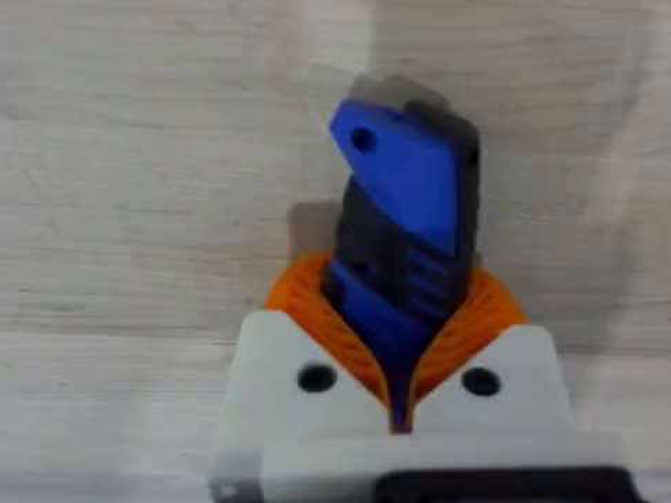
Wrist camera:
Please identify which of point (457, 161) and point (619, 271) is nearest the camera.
point (457, 161)
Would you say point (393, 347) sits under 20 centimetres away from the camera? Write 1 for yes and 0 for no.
1
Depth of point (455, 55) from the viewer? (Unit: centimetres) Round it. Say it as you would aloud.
sixteen centimetres
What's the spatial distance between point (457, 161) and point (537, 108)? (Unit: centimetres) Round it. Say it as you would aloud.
four centimetres
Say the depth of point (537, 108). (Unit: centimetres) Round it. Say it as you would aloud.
sixteen centimetres
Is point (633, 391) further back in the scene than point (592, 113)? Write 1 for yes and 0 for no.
1
